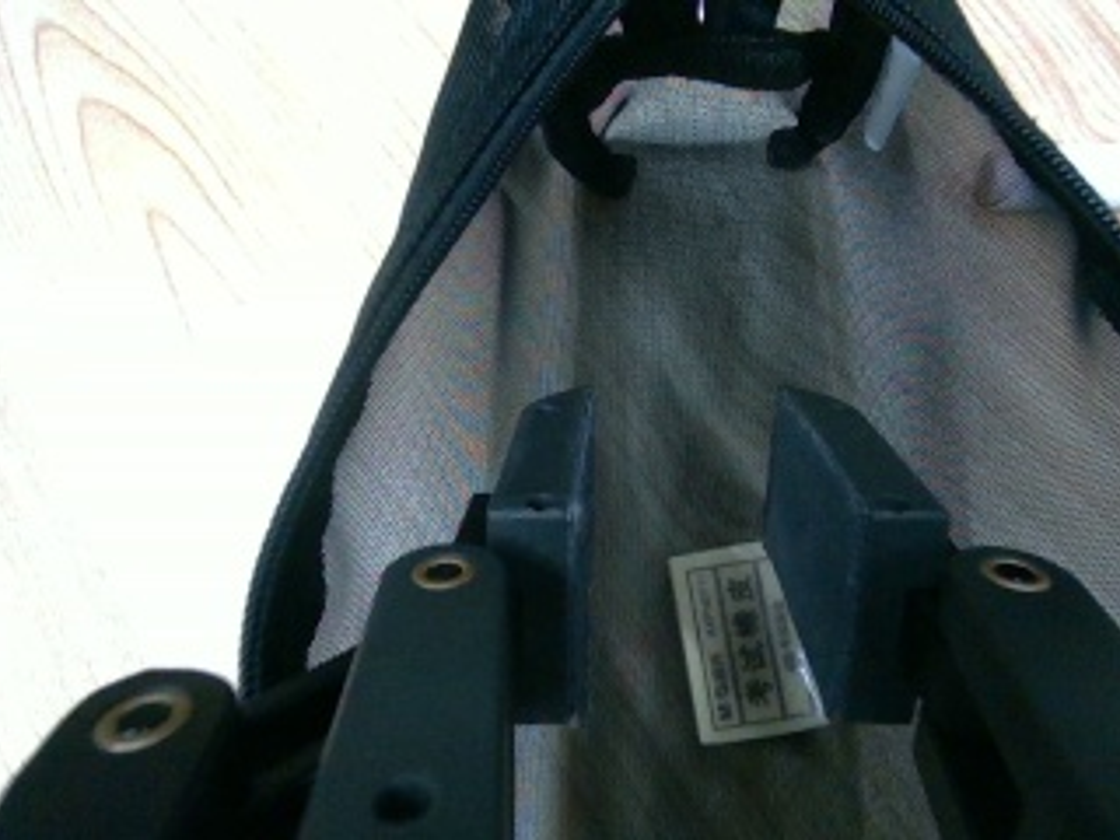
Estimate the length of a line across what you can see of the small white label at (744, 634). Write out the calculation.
Real span ≈ 3.5 cm
Edges: (728, 547), (764, 736)
Span in the image = √((764 − 728)² + (736 − 547)²) = 192 px
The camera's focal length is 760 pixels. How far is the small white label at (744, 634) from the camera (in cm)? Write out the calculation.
Distance from the camera = focal length × real span ÷ span in the image = 760 × 3.5 ÷ 192 = 13.9 cm
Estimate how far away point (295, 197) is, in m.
0.176
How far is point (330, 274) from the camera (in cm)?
17.0
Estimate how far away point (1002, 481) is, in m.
0.147
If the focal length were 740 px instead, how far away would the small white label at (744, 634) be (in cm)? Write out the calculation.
Distance from the camera = focal length × real span ÷ span in the image = 740 × 3.5 ÷ 192 = 13.5 cm
